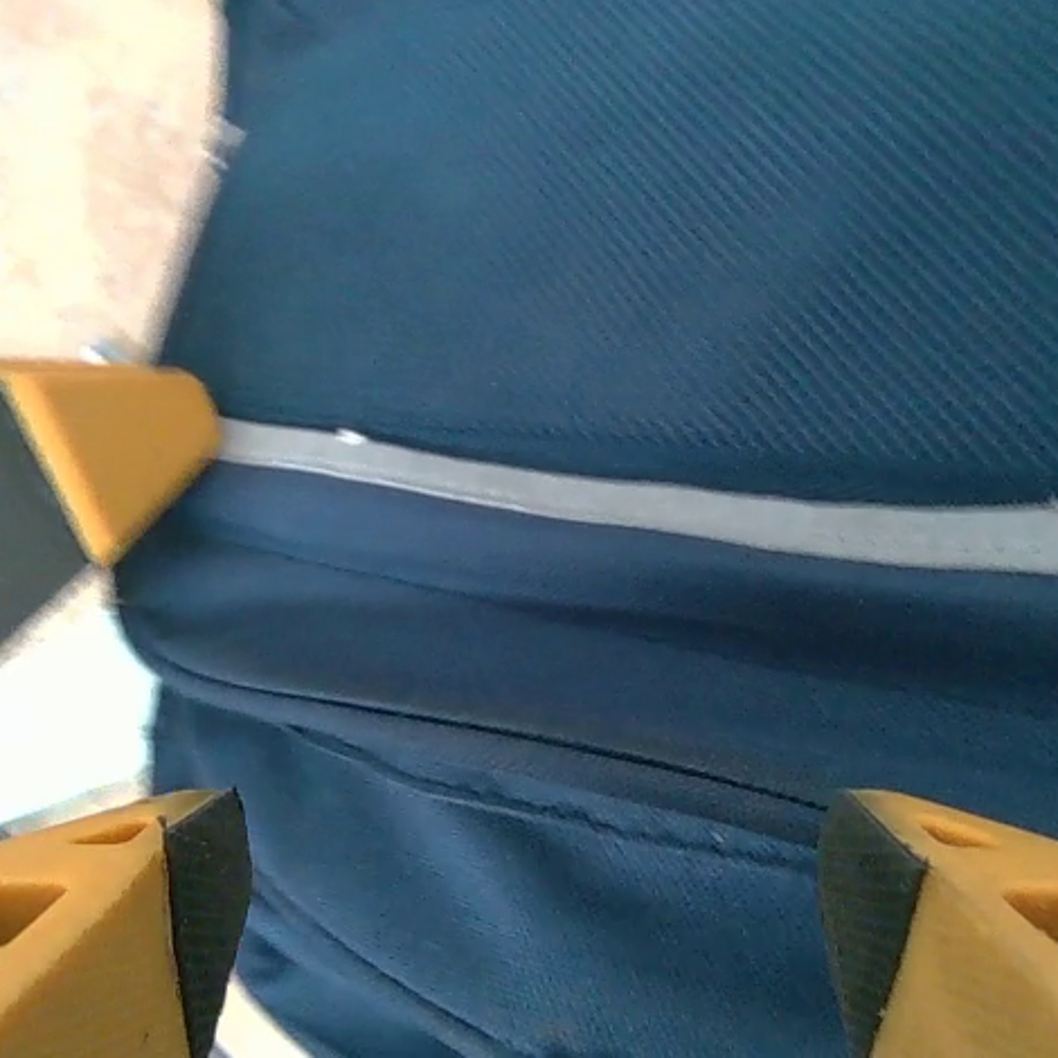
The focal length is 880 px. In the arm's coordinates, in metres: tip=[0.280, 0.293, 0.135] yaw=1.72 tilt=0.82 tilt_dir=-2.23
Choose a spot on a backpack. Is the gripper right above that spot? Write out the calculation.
Backpack: pixel (714, 203)
Going straight down, the gripper lands at: (751, 772)
Offset right in the image ≈ -0.003 m
Offset up in the image ≈ 0.093 m
Image right, in the arm's axes = (cos(yaw), sin(yaw)) = (cos(1.72), sin(1.72)) = (-0.149, 0.989)
Image up, in the arm's axes = (-sin(yaw), cos(yaw)) = (-0.989, -0.149)
Move = offset right · image right + offset up · image up = -0.003 · (-0.149, 0.989) + 0.093 · (-0.989, -0.149) = (-0.092, -0.017) m
New position = tip + move = (0.280, 0.293) + (-0.092, -0.017) = (0.188, 0.276) m
Distance to move = √((-0.092)² + (-0.017)²) = 0.094 m
Lined up (within 0.02 m)? 0.094 ≥ 0.02, so no
